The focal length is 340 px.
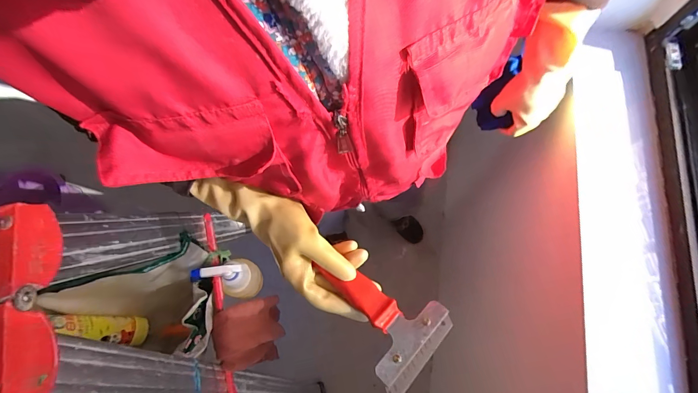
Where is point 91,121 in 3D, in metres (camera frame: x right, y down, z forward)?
(-0.174, -0.050, 0.231)

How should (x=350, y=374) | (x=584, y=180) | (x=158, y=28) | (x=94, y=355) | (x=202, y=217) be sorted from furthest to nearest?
1. (x=350, y=374)
2. (x=202, y=217)
3. (x=584, y=180)
4. (x=94, y=355)
5. (x=158, y=28)

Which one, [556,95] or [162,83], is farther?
[556,95]

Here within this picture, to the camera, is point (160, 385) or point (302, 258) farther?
point (160, 385)

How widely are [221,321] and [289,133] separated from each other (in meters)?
0.50

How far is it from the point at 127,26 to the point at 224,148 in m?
0.08

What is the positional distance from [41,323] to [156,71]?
24.9 centimetres

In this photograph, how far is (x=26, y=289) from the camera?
277mm

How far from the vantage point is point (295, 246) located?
1.183ft

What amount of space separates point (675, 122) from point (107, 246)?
83.9cm

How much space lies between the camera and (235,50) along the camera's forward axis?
0.19 meters

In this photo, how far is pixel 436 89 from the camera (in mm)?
218

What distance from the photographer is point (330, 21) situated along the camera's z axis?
0.575 feet

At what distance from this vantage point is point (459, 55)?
212 millimetres

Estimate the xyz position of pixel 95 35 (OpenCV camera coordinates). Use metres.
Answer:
(-0.129, -0.082, 0.175)

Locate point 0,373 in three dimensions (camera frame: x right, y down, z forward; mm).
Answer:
(-255, 130, 250)

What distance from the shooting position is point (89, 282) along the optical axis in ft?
1.91

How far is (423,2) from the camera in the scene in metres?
0.19

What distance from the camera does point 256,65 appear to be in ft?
0.63

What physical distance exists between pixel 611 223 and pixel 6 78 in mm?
680

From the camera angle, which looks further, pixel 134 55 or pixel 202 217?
pixel 202 217

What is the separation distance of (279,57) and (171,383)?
0.46m

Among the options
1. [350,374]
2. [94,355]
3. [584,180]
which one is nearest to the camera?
[94,355]
